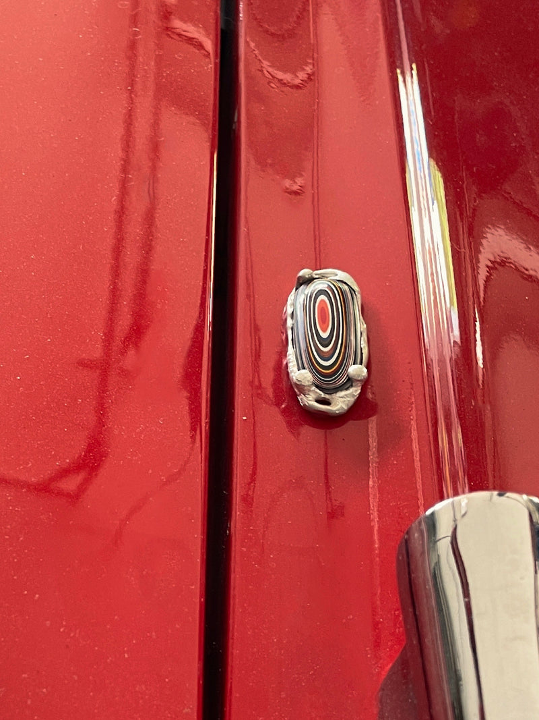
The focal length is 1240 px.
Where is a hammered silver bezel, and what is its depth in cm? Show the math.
Pixel: (304, 376)
Edges: (321, 269), (329, 413)
Span in pixels = sqrt((329 - 321)^2 + (413 - 269)^2) = 144 px
Actual span ≈ 4.1 cm
Distance = focal length * actual span / span in pixels = 1240 * 4.1 / 144 = 35.3 cm
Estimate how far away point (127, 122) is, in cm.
38.5
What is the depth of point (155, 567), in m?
0.326
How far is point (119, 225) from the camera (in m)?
0.368
